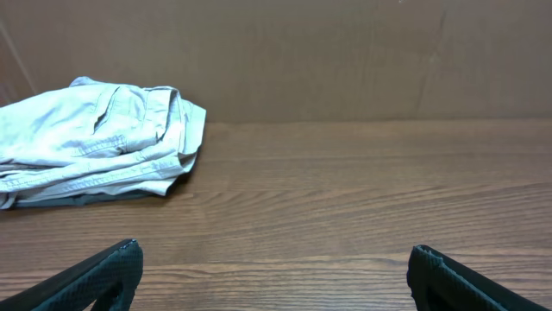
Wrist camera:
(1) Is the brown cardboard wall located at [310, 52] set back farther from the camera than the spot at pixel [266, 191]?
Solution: Yes.
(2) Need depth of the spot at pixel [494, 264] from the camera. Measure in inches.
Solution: About 11.7in.
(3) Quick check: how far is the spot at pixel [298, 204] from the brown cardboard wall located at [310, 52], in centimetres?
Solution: About 32.2cm.
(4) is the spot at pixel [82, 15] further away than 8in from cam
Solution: Yes.
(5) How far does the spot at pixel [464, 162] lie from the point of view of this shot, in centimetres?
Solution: About 48.4cm.
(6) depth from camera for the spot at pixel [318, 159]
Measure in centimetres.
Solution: About 48.8cm.
